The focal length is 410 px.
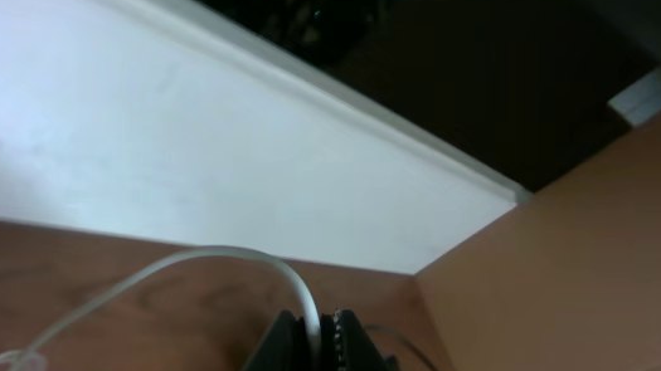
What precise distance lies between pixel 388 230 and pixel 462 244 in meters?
0.313

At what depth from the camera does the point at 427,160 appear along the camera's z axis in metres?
0.747

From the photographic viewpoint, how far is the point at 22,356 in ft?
1.481

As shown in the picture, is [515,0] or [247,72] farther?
[515,0]

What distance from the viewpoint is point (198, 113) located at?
0.495 m

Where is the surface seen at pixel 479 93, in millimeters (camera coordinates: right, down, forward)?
(321, -200, 898)

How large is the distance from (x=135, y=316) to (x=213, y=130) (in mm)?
292

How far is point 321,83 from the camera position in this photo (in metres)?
0.565

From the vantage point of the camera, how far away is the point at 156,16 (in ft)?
1.280

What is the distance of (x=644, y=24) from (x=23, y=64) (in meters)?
1.100

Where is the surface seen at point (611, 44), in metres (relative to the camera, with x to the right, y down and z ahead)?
(0.604, -0.304, 0.895)

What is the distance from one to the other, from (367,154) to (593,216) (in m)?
0.608

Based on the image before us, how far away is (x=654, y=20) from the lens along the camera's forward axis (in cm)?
88.0

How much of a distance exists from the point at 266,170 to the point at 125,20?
29.1 cm

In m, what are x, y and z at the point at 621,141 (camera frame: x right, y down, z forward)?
(0.657, -0.100, 0.940)

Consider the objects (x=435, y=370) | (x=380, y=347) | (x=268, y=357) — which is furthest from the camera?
(x=435, y=370)

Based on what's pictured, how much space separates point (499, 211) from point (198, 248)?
73.8 centimetres

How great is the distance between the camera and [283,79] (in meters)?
0.504

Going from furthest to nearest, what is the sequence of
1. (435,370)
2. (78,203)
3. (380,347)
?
(435,370), (380,347), (78,203)

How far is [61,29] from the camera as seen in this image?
370 millimetres

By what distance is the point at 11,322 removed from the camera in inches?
18.25

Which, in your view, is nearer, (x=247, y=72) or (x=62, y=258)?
(x=247, y=72)

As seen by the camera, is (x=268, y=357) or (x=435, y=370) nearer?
(x=268, y=357)
